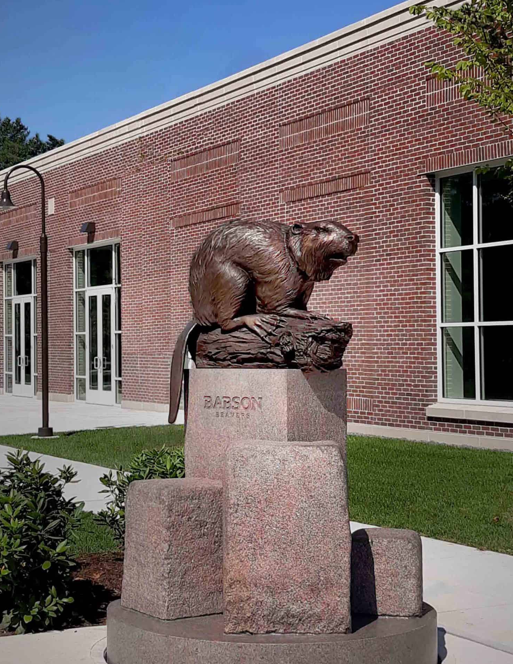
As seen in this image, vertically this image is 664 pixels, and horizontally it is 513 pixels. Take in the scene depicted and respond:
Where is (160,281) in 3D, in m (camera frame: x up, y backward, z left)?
(1.14, -23.34, 2.15)

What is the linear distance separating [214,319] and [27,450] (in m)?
8.70

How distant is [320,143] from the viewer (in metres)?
18.3

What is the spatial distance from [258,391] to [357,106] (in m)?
12.5

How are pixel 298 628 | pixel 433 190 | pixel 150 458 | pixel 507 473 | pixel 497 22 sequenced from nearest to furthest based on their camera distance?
1. pixel 298 628
2. pixel 150 458
3. pixel 497 22
4. pixel 507 473
5. pixel 433 190

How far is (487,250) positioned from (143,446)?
5.96 metres

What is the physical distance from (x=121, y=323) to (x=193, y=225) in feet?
13.1

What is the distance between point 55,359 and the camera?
28.1 meters

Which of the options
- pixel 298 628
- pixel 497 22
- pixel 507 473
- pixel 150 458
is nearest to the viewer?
pixel 298 628

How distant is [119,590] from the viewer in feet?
24.6

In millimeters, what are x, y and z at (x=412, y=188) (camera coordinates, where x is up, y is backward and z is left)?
(2266, -16423, -2467)

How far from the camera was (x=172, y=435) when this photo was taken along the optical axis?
680 inches

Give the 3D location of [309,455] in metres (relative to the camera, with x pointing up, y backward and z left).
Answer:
(-0.64, -5.37, -0.27)

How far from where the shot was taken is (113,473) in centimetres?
1286

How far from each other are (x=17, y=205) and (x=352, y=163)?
15816mm

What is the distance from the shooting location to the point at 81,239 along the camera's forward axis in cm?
2669

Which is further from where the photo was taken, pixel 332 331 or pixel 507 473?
pixel 507 473

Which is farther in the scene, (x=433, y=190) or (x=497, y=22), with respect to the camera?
(x=433, y=190)

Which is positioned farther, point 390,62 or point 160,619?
point 390,62

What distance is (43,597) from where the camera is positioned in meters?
6.65

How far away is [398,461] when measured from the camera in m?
14.0

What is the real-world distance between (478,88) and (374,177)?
2.98m

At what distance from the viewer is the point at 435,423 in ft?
52.9
